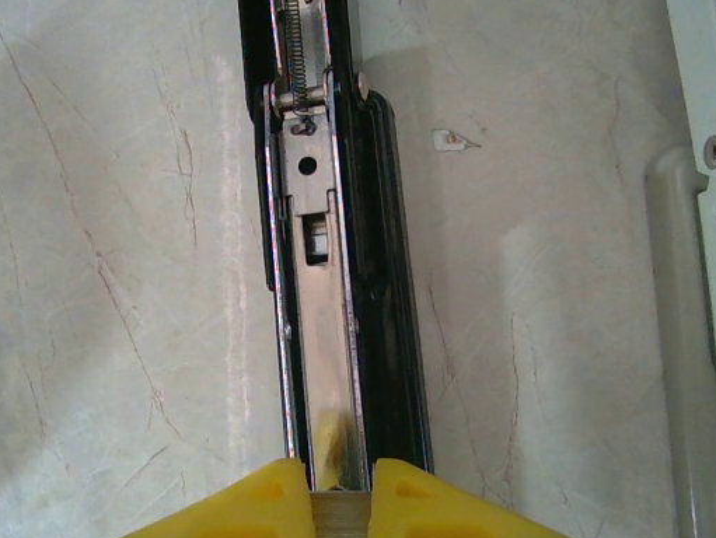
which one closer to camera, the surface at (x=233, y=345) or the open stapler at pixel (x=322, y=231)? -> The open stapler at pixel (x=322, y=231), I think.
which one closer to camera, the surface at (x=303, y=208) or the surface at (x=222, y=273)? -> The surface at (x=303, y=208), I think.
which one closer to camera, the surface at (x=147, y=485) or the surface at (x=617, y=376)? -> The surface at (x=617, y=376), I think.
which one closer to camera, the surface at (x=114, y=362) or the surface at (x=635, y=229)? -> The surface at (x=635, y=229), I think.
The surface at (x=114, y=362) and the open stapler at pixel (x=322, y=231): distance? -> approx 3.2 inches
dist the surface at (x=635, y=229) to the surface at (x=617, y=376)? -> About 1.3 inches, straight-line.
